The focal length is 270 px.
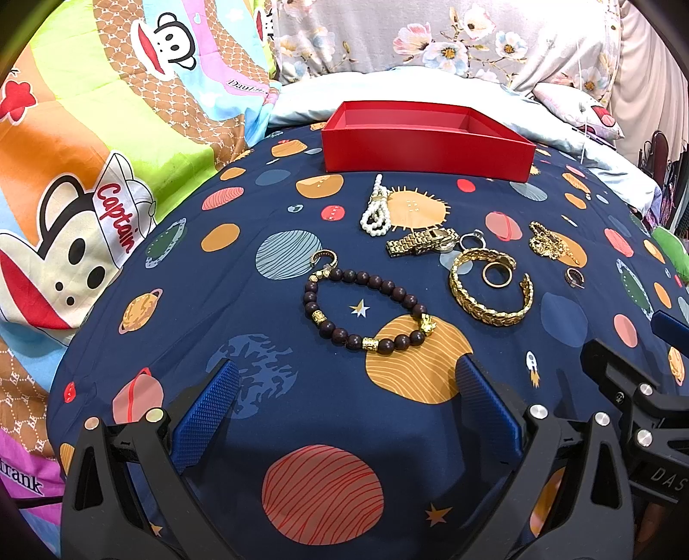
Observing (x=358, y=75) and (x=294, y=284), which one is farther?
(x=358, y=75)

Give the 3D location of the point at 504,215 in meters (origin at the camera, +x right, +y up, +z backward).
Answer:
(0.143, 0.058, -0.202)

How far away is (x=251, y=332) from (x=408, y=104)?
0.455 m

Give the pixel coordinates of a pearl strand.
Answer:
(376, 208)

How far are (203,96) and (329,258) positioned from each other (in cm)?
51.7

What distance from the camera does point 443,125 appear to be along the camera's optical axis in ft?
1.333

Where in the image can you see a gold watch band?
(420, 241)

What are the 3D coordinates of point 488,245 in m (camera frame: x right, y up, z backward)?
(0.107, 0.025, -0.175)

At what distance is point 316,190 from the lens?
24.4 centimetres

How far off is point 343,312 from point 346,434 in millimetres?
66

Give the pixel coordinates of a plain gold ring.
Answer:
[495,274]

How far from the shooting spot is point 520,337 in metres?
0.122

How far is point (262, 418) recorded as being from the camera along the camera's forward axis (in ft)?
0.335

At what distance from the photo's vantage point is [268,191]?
0.834ft

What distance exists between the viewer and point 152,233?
0.229 m

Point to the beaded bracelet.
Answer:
[366,310]

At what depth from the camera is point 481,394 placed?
83 mm

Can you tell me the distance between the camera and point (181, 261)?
18.6 cm

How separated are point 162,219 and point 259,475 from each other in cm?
29.3

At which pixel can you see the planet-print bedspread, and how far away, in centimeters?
[327, 413], 10.4 centimeters

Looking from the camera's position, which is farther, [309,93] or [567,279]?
[309,93]

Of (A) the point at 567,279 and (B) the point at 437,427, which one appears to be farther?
(A) the point at 567,279
